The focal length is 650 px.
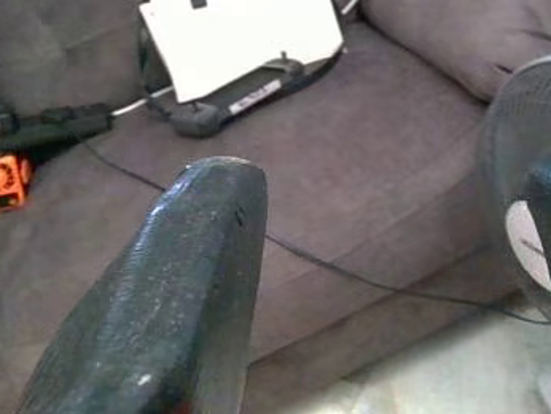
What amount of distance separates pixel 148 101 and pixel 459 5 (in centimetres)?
52.2

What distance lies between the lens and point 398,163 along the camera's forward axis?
31.63 inches

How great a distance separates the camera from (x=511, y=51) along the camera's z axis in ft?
2.429

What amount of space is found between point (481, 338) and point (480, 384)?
0.275ft

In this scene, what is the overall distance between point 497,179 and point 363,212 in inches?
7.53

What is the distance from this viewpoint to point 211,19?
996mm

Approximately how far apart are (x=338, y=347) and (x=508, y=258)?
0.322 m

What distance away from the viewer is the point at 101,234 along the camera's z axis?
34.14 inches

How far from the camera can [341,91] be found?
905 millimetres

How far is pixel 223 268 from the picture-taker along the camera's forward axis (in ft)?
0.232

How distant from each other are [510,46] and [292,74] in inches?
12.64

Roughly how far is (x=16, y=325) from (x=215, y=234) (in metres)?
0.836

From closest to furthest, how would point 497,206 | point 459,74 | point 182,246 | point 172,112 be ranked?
point 182,246
point 497,206
point 459,74
point 172,112

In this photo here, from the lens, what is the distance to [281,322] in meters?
0.846

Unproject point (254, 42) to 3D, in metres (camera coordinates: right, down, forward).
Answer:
(-0.034, -0.255, 0.994)

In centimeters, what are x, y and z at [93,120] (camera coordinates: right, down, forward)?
(-29.4, -14.2, 108.0)

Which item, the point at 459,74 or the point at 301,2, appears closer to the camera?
the point at 459,74

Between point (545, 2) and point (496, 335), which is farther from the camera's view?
point (496, 335)

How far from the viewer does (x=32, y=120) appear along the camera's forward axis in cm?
107.0

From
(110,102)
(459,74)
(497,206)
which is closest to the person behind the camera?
(497,206)

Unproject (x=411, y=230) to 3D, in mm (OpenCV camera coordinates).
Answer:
(172, 29, 815)

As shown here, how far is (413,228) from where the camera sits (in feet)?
2.671

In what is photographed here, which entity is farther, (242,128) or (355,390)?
(355,390)
